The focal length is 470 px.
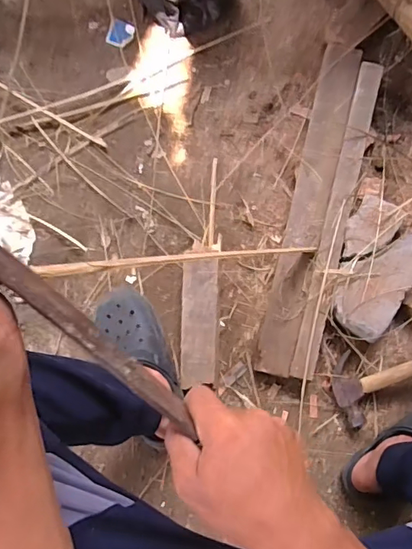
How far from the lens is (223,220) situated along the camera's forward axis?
34.45 inches

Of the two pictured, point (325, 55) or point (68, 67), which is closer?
point (325, 55)

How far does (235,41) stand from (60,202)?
1.368 ft

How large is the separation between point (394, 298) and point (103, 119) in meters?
0.589

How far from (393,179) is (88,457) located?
2.388ft

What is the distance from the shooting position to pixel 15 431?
0.932 feet

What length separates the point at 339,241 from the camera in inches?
30.51

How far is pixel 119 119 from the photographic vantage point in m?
0.939

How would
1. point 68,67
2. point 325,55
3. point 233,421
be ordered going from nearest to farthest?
point 233,421
point 325,55
point 68,67

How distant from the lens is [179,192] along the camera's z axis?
89.9cm

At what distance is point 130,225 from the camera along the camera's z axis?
2.997ft

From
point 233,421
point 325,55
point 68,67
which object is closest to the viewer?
point 233,421

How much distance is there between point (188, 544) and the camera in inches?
15.67

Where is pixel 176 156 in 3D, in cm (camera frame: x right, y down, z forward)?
(-4.4, -19.2, 91.5)

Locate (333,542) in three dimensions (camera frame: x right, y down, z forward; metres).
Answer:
(0.079, 0.168, 0.263)

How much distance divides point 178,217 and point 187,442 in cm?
62.4

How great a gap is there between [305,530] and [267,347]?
0.522 metres

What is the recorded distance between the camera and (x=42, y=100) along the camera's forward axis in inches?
37.30

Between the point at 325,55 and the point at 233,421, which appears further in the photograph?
the point at 325,55

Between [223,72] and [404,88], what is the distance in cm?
31.7

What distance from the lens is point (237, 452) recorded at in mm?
278

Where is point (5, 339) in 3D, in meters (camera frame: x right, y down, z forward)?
(-0.108, 0.039, 0.276)
